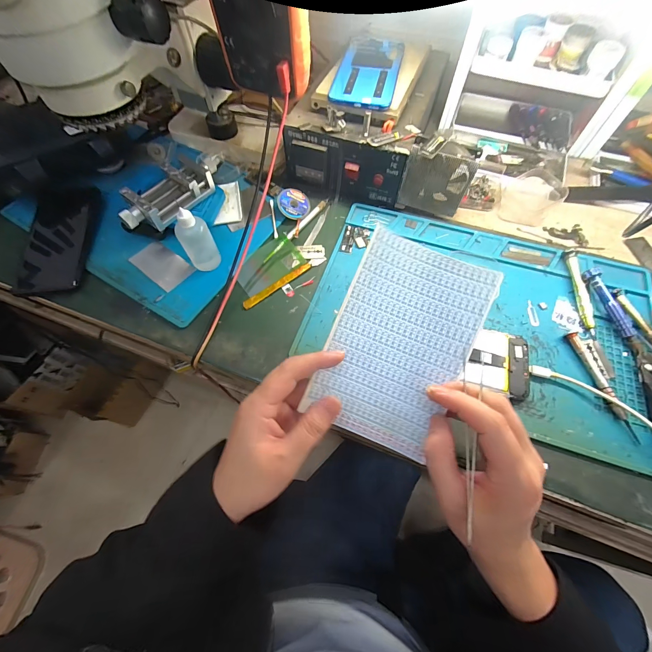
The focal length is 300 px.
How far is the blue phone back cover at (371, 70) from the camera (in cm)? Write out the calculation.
Endpoints: (375, 38), (358, 108)
Real size ≈ 9.3 cm
Apparent size = √((375 - 358)² + (108 - 38)²) = 72 px
Distance = focal length · real size / apparent size = 300 · 9.3 / 72 = 38.8 cm
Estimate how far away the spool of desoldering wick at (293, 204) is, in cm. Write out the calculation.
Endpoints: (276, 204), (310, 204)
Real size ≈ 4.6 cm
Apparent size = 310 - 276 = 34 px
Distance = focal length · real size / apparent size = 300 · 4.6 / 34 = 40.6 cm
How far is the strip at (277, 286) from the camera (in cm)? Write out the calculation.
Endpoints: (243, 307), (310, 263)
Real size ≈ 9.9 cm
Apparent size = √((310 - 243)² + (307 - 263)²) = 80 px
Distance = focal length · real size / apparent size = 300 · 9.9 / 80 = 37.1 cm
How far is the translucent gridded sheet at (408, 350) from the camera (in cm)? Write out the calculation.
Endpoints: (439, 252), (359, 436)
Real size ≈ 16.9 cm
Apparent size = √((439 - 359)² + (436 - 252)²) = 201 px
Distance = focal length · real size / apparent size = 300 · 16.9 / 201 = 25.2 cm
